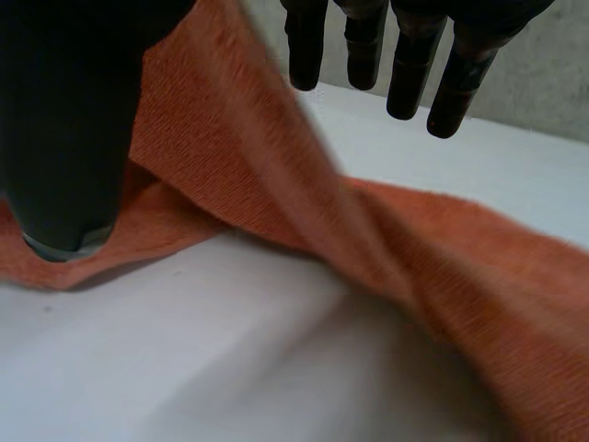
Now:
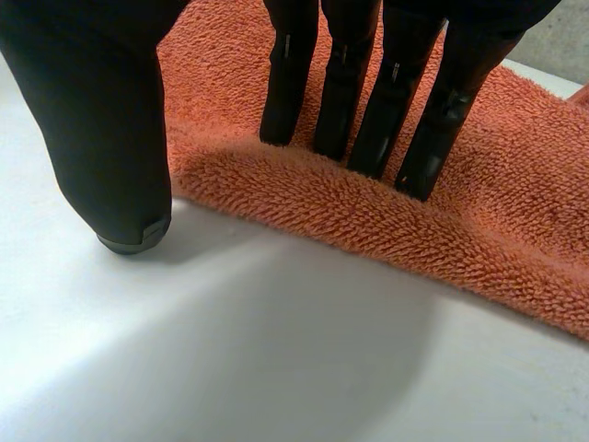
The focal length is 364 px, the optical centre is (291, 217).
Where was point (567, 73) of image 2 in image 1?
[533, 126]
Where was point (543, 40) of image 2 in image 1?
[506, 101]
